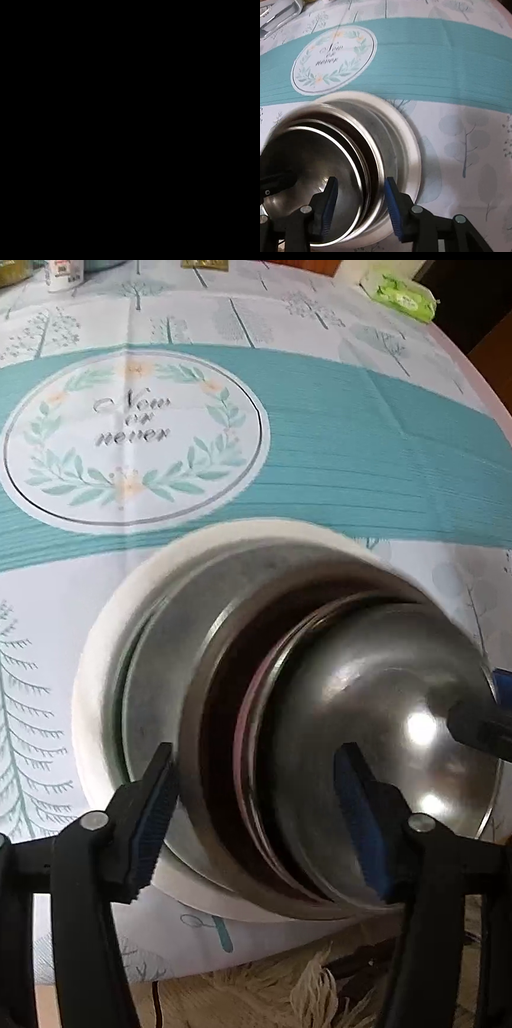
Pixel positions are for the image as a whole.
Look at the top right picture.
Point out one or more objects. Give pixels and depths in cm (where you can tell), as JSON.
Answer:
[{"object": "shiny small steel bowl", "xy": [315, 166], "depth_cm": 11.9}, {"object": "clear plastic box", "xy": [267, 4]}]

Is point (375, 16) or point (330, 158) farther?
point (375, 16)

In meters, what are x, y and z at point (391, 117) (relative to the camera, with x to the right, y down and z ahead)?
(0.007, -0.011, 0.190)

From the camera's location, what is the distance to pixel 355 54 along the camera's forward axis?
261 millimetres

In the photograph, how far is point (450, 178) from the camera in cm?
17.3

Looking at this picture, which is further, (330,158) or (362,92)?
(362,92)

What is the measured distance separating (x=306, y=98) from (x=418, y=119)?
19.9 centimetres

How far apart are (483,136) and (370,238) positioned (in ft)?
0.688

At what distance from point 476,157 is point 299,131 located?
8.40 inches

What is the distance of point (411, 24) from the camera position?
0.885ft

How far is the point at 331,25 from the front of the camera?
317 mm

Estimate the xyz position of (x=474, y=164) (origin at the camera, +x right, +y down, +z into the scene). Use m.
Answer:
(0.122, 0.047, 0.173)

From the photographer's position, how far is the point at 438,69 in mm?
225

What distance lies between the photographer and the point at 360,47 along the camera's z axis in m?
0.266

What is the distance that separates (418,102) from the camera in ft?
0.695

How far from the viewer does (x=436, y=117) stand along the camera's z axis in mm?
201

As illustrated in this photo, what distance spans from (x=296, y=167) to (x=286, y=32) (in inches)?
20.67

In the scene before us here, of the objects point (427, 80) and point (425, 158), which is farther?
point (427, 80)
